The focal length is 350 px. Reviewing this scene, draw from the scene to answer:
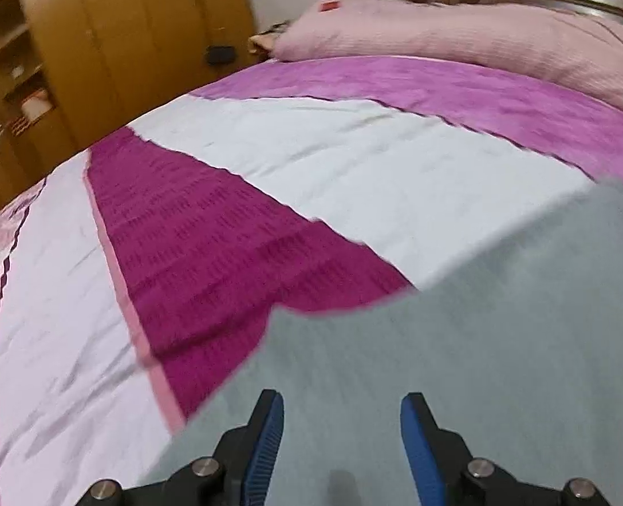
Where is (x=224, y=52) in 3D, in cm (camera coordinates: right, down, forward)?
(-70.3, -161.1, 240.2)

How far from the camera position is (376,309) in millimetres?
205

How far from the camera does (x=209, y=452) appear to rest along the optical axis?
156 mm

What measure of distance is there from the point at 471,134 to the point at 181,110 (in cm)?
92.5

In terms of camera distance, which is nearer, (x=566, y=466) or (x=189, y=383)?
(x=566, y=466)

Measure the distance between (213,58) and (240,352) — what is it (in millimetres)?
2796

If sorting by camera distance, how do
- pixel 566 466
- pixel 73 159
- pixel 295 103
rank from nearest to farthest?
pixel 566 466, pixel 295 103, pixel 73 159

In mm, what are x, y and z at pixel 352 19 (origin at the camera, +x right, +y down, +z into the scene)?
(131, -898, 1112)

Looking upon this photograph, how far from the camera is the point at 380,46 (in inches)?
38.02

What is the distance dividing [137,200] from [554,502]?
1.802 ft

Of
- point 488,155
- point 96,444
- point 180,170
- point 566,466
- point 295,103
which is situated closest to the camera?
point 566,466

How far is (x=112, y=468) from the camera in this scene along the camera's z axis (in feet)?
0.55

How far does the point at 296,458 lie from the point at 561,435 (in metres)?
0.14

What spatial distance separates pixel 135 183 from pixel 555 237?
59.4 cm

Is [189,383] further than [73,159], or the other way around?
[73,159]

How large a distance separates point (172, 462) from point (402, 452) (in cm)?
12.3

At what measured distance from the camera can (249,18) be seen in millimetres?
2406

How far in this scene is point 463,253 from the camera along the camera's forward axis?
0.823ft

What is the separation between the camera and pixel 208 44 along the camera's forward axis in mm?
2336

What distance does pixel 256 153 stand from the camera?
0.49 meters

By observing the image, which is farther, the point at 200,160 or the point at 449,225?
the point at 200,160

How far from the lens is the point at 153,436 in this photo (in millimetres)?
182

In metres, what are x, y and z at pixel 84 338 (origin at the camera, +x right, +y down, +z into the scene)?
(-0.212, 0.068, 0.269)
